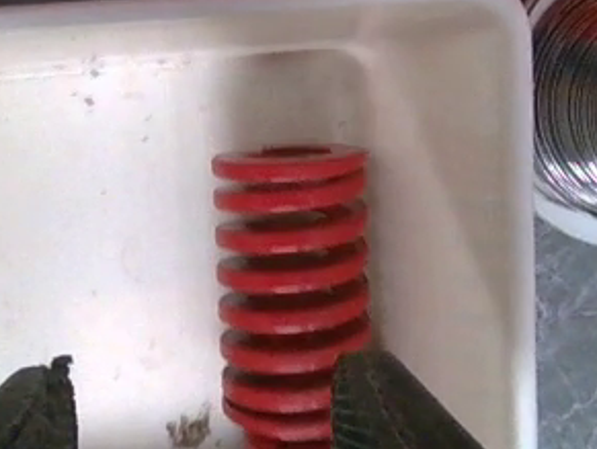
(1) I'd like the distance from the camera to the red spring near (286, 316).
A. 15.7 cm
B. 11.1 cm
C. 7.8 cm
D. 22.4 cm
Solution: A
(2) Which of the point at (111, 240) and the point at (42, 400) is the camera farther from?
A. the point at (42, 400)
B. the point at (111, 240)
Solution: B
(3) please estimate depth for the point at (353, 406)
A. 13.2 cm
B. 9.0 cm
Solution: B
